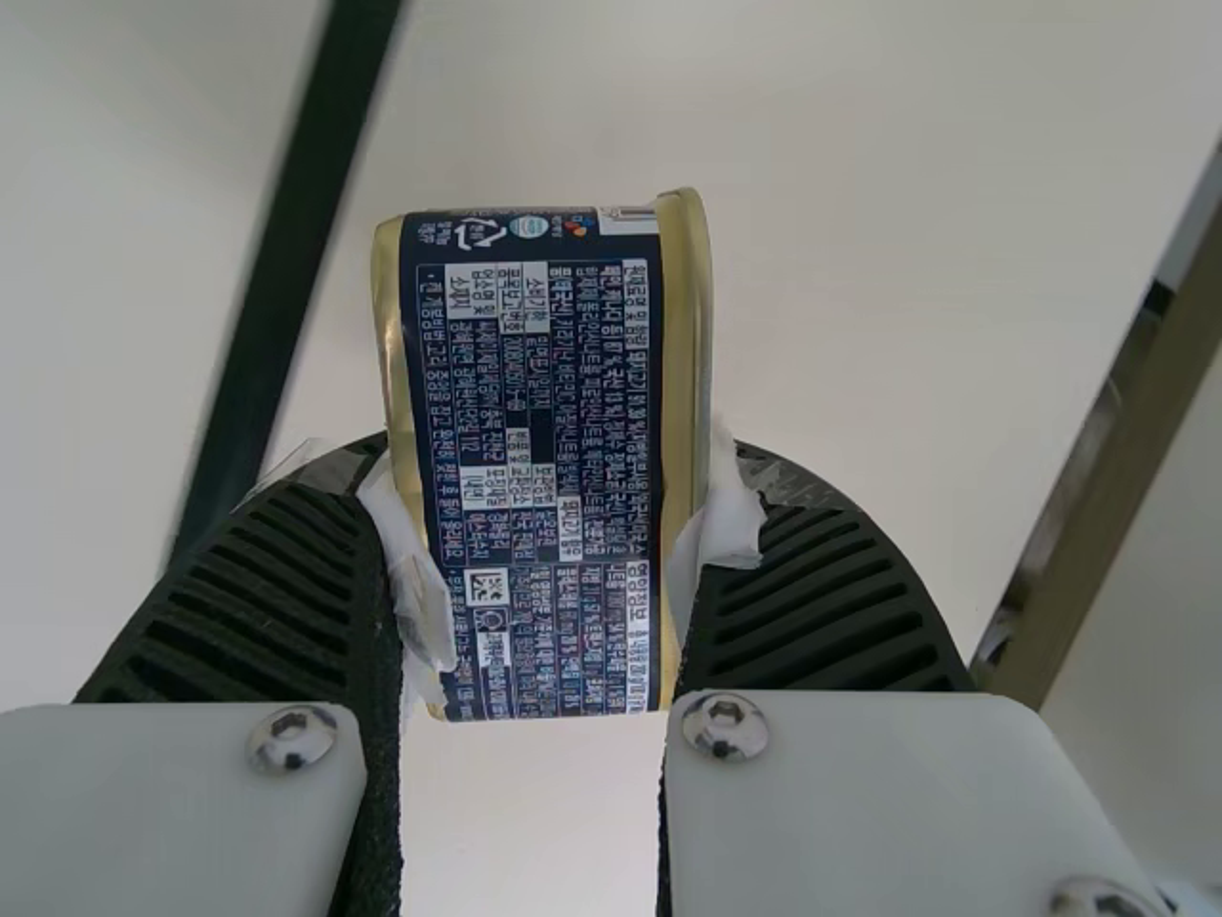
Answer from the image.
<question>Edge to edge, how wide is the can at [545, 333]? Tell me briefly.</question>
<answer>For the can at [545, 333], the width is 4.4cm.</answer>
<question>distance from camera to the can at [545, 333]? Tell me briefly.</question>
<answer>From where the picture was taken, the can at [545, 333] is about 9.9cm away.</answer>
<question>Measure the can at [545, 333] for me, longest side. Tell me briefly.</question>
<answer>Measured end to end, the can at [545, 333] is approximately 7.6cm.</answer>
